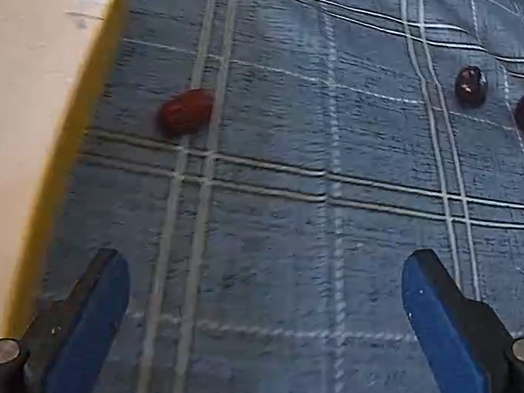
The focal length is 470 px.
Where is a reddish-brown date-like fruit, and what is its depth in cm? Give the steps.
Pixel: (186, 112)
Endpoints: (154, 124), (213, 105)
Span in the image = sqrt((213 - 154)**2 + (124 - 105)**2) = 62 px
Actual span ~ 3.2 cm
Depth = focal length * actual span / span in the image = 470 * 3.2 / 62 = 24.3 cm
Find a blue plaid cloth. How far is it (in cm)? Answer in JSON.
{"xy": [307, 153], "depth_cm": 25.2}
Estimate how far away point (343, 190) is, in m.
0.244
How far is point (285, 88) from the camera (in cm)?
27.6
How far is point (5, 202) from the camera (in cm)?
18.5
